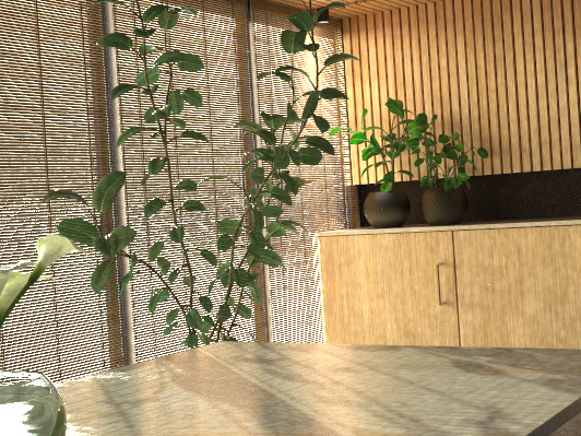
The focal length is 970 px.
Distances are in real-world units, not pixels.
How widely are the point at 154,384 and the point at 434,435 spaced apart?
50.2 inches

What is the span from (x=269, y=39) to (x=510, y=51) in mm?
1872

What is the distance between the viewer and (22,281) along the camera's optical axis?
2.14m

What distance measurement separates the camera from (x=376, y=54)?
26.5 feet

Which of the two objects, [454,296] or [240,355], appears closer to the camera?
[240,355]

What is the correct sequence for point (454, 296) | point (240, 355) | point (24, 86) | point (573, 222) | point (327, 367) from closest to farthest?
point (327, 367)
point (240, 355)
point (24, 86)
point (573, 222)
point (454, 296)

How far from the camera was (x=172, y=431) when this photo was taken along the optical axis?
258 centimetres

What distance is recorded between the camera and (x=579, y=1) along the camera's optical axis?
23.3 ft

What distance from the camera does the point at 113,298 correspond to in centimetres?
583

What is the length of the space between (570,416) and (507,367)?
1.97 ft

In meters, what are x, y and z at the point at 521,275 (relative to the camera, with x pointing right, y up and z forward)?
(1.65, -0.41, 6.84)

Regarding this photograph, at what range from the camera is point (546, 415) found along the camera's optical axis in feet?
7.97

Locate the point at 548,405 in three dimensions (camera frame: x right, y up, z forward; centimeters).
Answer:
(68, -50, 254)

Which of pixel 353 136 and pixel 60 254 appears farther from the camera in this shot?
pixel 353 136

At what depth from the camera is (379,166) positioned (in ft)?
26.6

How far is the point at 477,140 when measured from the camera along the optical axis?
7613mm

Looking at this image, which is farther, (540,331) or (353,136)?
(353,136)

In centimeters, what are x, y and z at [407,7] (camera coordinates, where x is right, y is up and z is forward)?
(97, 174, 791)

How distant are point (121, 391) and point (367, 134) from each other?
5.25 m

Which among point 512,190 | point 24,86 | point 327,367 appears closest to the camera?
point 327,367

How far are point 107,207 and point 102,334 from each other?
842 mm

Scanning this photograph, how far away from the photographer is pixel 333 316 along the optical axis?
7.72 meters

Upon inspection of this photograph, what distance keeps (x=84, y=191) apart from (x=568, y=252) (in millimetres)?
3290
